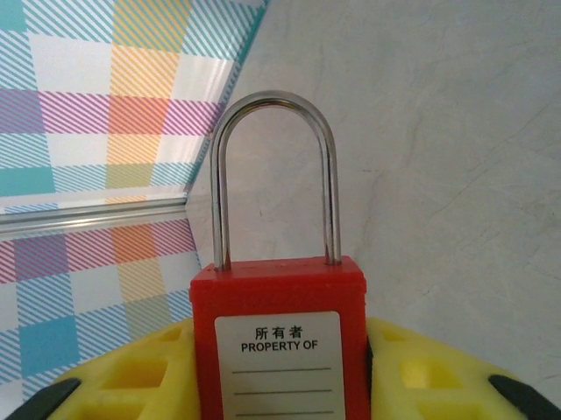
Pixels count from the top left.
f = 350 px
Is the red padlock seen at (279, 351) less than 40 mm away from where the picture was taken? Answer yes or no.

No.

Taking pixel (336, 133) as the closer one, how much farther is pixel (93, 304)? No need to be exact.

349 mm.

How far is pixel (510, 395) from where the picture was taken? No need to be exact.

57 mm.

distance from camera to pixel (422, 166)? No need to be exact.

263 mm.

